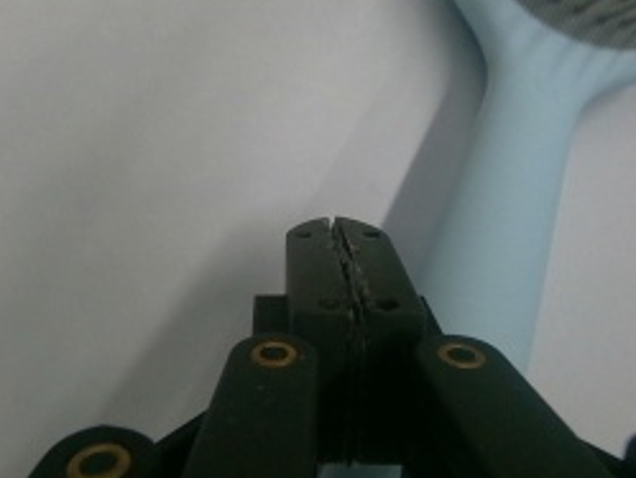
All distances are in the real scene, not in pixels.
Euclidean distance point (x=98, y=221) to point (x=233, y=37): 5.6 cm
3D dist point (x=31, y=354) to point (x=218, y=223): 4.7 cm
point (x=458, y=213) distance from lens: 12.7 cm
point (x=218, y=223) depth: 12.3 cm
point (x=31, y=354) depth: 11.0 cm
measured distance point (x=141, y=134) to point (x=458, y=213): 7.5 cm
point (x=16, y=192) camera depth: 11.7 cm
